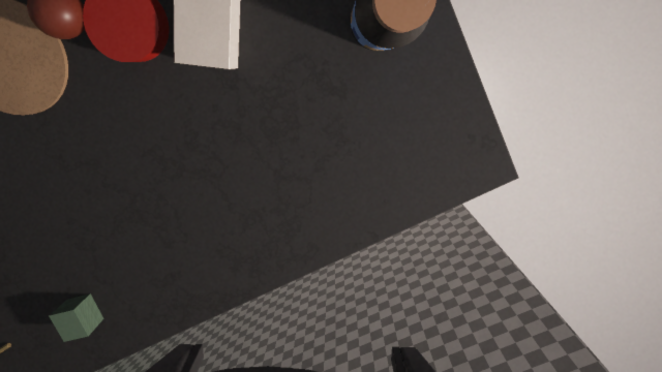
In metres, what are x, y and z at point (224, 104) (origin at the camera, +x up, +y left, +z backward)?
(0.071, 0.092, -0.340)

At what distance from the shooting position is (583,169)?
1.275 meters

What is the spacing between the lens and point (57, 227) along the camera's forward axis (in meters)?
0.378

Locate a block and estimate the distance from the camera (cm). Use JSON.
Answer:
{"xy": [77, 317], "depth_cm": 37.8}

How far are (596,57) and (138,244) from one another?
1.328 metres

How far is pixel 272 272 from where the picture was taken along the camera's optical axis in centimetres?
39.2

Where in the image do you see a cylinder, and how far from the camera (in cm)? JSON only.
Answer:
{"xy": [126, 28], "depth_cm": 30.3}

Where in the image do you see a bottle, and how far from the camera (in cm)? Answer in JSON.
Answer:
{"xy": [390, 19], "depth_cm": 19.4}

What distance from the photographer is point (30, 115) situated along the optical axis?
345mm

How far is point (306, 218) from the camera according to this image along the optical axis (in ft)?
1.224

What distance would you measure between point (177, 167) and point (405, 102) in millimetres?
214

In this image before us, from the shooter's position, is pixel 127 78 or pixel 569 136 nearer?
pixel 127 78

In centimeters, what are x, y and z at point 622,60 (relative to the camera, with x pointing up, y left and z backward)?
(37.5, -86.8, -116.8)

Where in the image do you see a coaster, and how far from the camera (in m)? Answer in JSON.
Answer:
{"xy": [28, 63], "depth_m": 0.327}

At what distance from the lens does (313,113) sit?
0.342m

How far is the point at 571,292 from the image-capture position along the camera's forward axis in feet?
4.655

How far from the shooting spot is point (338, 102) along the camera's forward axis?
0.339 m

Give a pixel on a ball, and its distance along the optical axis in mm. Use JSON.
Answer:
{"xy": [57, 17], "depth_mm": 287}

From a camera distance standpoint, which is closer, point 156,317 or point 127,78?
point 127,78

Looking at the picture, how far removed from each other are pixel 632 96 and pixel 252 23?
52.42 inches

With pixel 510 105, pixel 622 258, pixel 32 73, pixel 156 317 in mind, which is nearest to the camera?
pixel 32 73

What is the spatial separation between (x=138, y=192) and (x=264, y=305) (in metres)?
0.609
